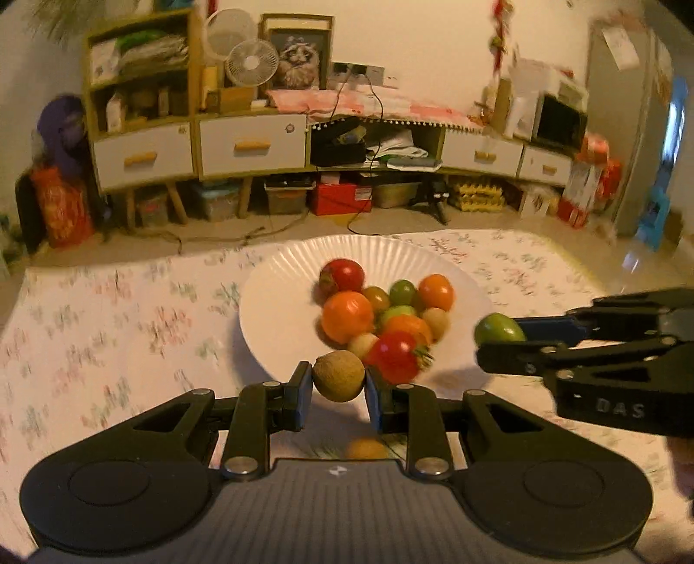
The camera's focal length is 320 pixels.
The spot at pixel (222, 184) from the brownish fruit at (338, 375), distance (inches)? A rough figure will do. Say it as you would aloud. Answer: Forty-four inches
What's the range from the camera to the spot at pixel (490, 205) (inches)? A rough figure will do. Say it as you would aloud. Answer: Fifty-five inches
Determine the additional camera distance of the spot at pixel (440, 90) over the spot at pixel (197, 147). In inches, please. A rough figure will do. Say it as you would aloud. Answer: Thirteen inches
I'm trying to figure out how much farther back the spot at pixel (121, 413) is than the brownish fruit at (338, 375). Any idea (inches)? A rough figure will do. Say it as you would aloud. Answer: Two inches
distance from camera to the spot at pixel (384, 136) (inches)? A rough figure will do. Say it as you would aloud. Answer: Forty-four inches
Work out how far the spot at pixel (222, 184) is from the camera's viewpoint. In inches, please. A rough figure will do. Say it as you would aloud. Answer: Forty-two inches
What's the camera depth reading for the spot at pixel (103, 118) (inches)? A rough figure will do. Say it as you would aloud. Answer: Thirty inches
